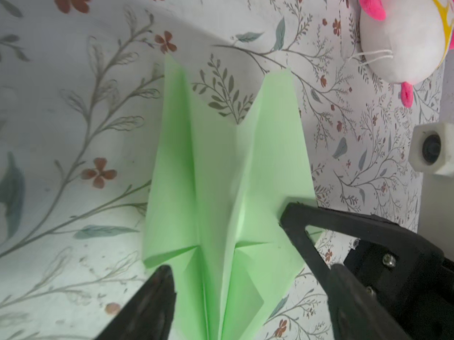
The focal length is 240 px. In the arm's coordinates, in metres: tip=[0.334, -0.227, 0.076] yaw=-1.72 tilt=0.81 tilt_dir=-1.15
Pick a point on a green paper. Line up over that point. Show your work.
Green paper: pixel (219, 265)
Spot straight below the gripper: (176, 226)
Offset right in the picture ~ 0.019 m
Offset up in the picture ~ -0.022 m
Picture right, in the arm's axes = (cos(yaw), sin(yaw)) = (cos(-1.72), sin(-1.72)) = (-0.149, -0.989)
Picture up, in the arm's axes = (-sin(yaw), cos(yaw)) = (0.989, -0.149)
Move = offset right * picture right + offset up * picture up = 0.019 * (-0.149, -0.989) + (-0.022) * (0.989, -0.149) = (-0.025, -0.016) m
Goal = tip + move = (0.334, -0.227) + (-0.025, -0.016) = (0.309, -0.243) m
Distance to move = sqrt((-0.025)**2 + (-0.016)**2) = 0.030 m
Lined up already (within 0.02 m)? 0.030 >= 0.02, so no
